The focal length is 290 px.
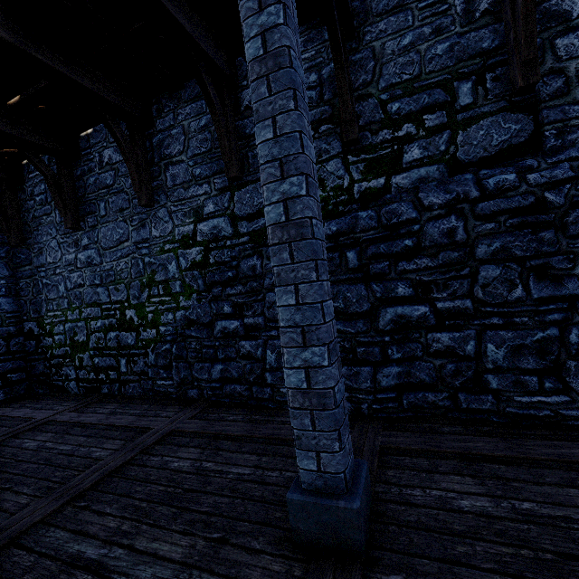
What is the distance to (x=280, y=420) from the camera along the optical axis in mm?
4230

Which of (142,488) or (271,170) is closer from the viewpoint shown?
(271,170)

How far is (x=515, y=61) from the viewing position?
3373 millimetres

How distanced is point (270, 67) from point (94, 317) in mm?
6773

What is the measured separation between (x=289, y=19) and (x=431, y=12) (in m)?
3.19

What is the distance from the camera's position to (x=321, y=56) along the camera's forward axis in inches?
177

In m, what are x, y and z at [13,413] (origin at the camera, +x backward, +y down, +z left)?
(-6.04, 2.59, 5.76)

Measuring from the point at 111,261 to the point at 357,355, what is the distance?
18.6 feet

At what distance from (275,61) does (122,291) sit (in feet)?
19.1

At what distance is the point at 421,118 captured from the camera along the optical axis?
404 centimetres

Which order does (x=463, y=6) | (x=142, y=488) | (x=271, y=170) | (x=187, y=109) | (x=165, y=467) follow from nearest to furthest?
(x=271, y=170) → (x=142, y=488) → (x=165, y=467) → (x=463, y=6) → (x=187, y=109)

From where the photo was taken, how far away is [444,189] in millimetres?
3816

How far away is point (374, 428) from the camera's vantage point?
3590 millimetres

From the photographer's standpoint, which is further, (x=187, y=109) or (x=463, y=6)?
(x=187, y=109)

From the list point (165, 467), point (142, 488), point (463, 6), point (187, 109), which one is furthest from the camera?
point (187, 109)

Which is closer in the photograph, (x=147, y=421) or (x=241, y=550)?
(x=241, y=550)

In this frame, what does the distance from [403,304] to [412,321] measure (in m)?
0.25

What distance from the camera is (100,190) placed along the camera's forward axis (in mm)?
6426

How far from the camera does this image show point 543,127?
11.5 feet

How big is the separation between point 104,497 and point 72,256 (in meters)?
5.86

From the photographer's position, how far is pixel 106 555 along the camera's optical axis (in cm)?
228

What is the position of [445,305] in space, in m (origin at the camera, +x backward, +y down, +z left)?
(-3.62, 0.20, -1.95)

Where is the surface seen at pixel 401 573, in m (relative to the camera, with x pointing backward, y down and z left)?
(-1.85, 1.81, -0.71)
